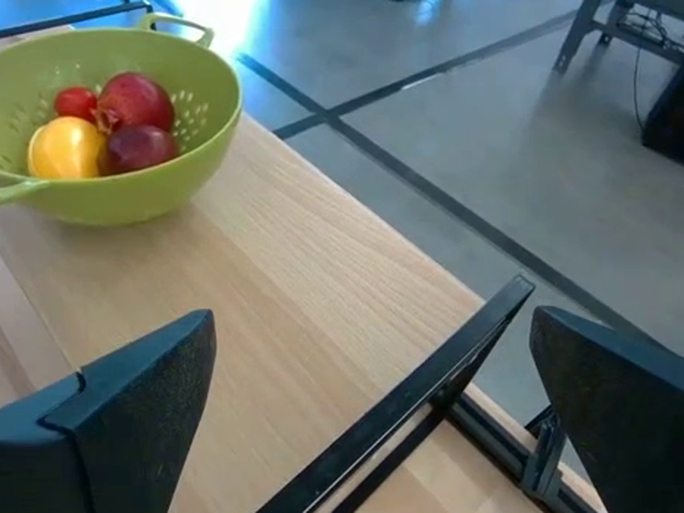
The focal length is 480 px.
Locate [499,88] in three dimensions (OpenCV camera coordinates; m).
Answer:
(0.828, -0.882, 2.508)

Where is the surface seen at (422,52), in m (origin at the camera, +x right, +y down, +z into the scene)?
(0.457, -1.152, 2.687)

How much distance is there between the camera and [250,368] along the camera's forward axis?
23.8 cm

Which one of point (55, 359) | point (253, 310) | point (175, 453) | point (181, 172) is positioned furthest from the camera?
point (55, 359)

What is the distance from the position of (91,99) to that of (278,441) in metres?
0.236

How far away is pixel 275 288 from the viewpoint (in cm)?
27.1

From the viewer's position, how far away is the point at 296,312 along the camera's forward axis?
262mm

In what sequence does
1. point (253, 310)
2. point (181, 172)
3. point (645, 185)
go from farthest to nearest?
1. point (645, 185)
2. point (253, 310)
3. point (181, 172)

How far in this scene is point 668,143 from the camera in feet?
7.182

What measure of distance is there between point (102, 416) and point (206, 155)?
7.62 inches

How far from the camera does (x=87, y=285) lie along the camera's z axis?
259 mm

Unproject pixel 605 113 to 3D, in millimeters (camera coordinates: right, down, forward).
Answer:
(1353, -733, 2442)

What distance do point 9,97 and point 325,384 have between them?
9.76 inches

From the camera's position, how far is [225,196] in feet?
1.040

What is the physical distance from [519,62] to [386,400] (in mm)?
2967

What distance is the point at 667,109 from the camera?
2126 mm

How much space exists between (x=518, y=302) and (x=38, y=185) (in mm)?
228

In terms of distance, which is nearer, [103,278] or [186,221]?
[103,278]

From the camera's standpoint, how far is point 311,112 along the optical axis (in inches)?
86.78

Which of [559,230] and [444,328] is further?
[559,230]

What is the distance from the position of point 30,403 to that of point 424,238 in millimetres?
1720

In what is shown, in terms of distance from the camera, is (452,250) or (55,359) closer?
(55,359)

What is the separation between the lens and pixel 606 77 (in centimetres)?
270.6
